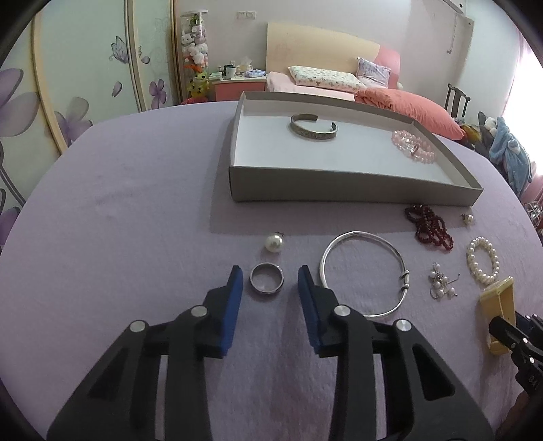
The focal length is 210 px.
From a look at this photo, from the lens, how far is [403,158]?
0.801 ft

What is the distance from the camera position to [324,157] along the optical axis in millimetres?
222

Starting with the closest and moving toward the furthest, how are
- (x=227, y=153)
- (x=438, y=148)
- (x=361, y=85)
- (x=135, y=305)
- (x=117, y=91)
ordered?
(x=135, y=305) < (x=227, y=153) < (x=438, y=148) < (x=117, y=91) < (x=361, y=85)

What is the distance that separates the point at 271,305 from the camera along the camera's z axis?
0.391ft

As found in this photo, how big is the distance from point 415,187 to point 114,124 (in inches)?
19.48

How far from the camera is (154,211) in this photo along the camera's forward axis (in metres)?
0.161

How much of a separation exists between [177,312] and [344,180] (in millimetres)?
153

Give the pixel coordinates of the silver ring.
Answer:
[267, 278]

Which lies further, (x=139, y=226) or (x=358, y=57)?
(x=358, y=57)

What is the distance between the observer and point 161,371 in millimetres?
85

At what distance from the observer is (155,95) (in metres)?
1.228

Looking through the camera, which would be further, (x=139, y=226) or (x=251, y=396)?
(x=139, y=226)

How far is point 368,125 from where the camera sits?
301 millimetres

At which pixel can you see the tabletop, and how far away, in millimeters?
(136, 204), 165 millimeters

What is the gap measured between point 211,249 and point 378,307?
0.403ft

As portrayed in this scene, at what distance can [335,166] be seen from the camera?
213 millimetres

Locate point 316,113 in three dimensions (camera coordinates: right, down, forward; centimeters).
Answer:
(7.3, -17.1, 29.5)

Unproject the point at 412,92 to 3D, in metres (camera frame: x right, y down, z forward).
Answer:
(1.801, -1.649, 1.813)

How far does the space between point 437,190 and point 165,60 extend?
205.6cm
